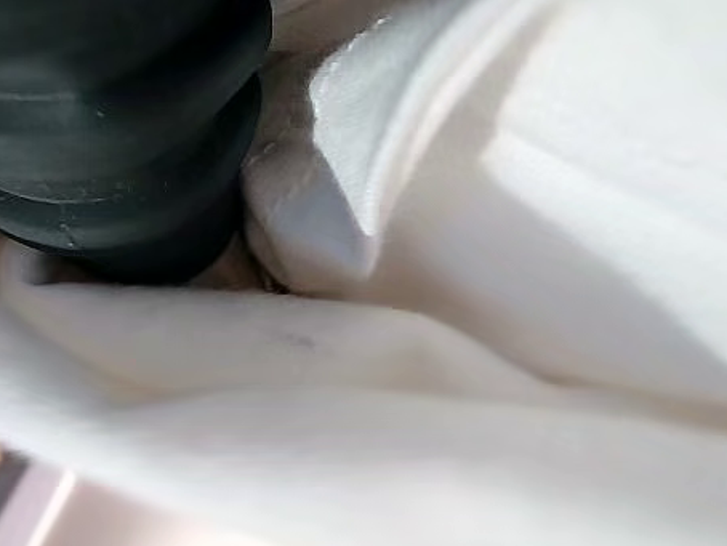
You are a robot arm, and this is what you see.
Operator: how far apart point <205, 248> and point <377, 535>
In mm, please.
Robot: Somewhere around 46 mm.
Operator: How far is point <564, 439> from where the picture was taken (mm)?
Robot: Roughly 74 mm.
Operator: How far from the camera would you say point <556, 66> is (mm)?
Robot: I'd estimate 71 mm.
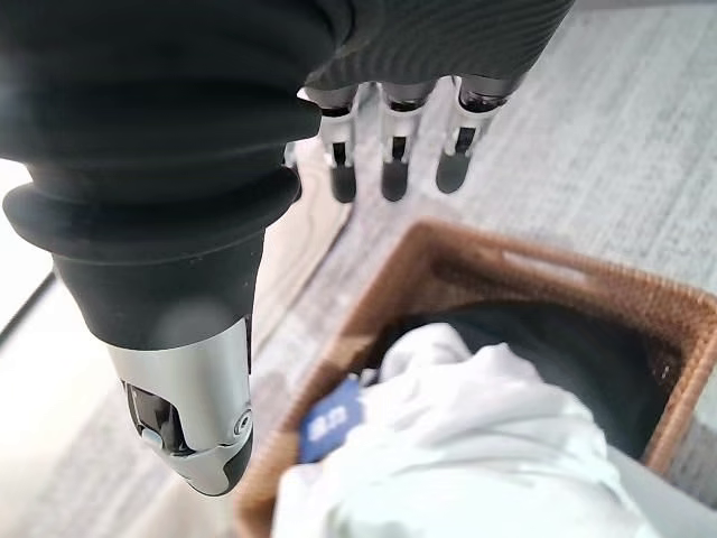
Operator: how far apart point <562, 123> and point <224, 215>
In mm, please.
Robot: Somewhere around 759 mm.
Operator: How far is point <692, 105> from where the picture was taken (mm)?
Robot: Roughly 523 mm.
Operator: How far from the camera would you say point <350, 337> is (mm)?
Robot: I'd estimate 400 mm.
